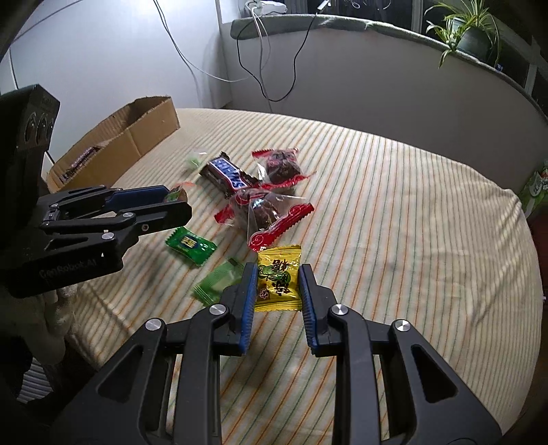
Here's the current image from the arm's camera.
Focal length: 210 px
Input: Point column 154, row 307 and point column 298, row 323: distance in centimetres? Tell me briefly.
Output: They're about 11.8 cm apart.
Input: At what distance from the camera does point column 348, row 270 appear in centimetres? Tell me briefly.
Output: The depth is 15.8 cm.
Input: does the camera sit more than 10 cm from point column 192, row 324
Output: no
